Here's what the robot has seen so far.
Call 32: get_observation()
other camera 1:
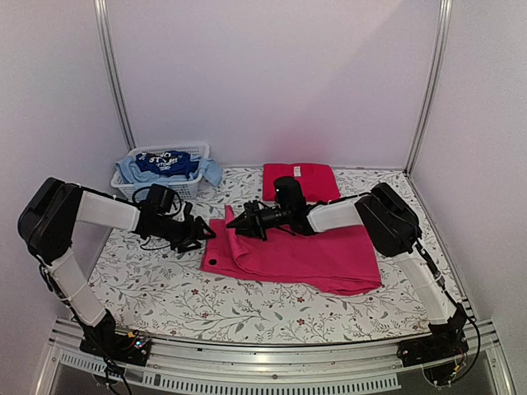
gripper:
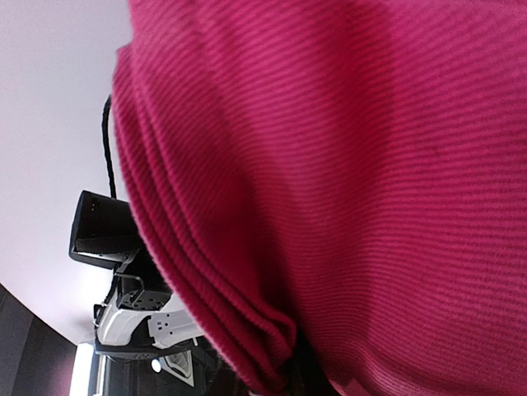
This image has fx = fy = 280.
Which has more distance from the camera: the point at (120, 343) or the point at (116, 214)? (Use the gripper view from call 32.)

Looks like the point at (120, 343).

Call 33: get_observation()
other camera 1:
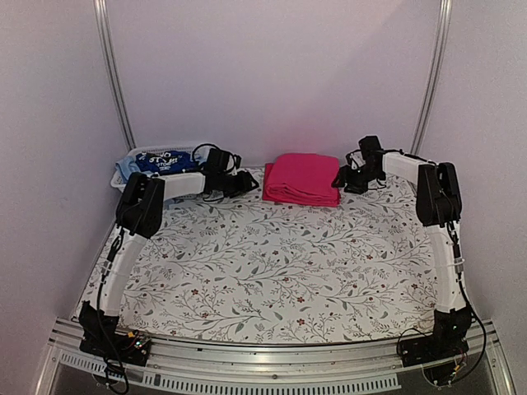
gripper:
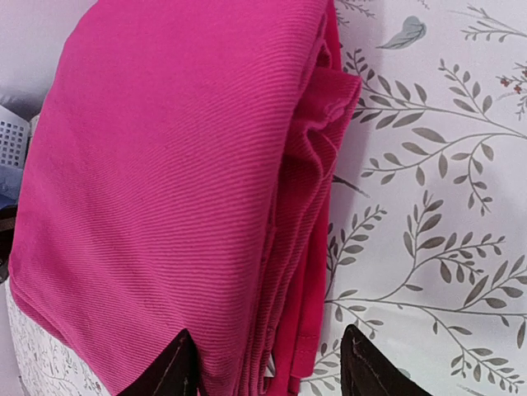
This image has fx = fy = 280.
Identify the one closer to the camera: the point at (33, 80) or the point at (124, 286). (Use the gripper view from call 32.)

The point at (124, 286) is closest.

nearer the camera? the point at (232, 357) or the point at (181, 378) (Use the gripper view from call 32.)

That would be the point at (232, 357).

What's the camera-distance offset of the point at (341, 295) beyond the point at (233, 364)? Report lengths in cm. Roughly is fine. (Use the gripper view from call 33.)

The gap is 3 cm.

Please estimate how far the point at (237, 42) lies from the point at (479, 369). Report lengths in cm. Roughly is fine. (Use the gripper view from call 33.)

Somewhere around 16 cm.

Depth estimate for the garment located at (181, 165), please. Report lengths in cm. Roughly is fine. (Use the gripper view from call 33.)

It's 9 cm away.

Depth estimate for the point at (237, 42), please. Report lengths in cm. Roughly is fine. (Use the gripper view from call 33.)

About 8 cm from the camera.

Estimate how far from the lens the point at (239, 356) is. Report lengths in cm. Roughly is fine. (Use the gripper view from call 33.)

The point at (239, 356) sits about 9 cm away.

